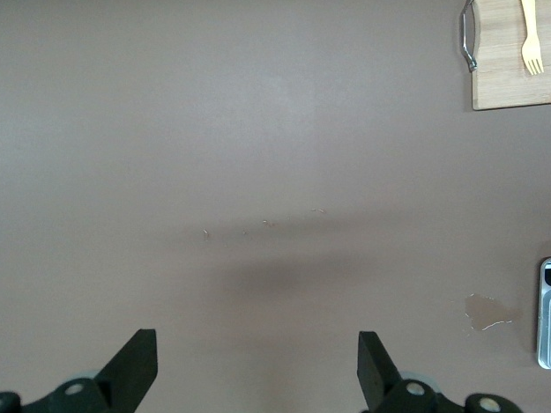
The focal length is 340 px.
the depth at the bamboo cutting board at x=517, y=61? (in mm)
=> I'd say 516 millimetres.
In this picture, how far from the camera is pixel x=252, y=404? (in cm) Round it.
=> Roughly 63 centimetres from the viewpoint.
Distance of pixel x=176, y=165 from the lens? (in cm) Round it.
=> 57 centimetres from the camera.
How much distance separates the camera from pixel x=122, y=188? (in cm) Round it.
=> 58 centimetres or so.
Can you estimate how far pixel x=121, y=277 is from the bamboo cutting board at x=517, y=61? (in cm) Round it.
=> My estimate is 74 centimetres.
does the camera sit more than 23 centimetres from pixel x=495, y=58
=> yep
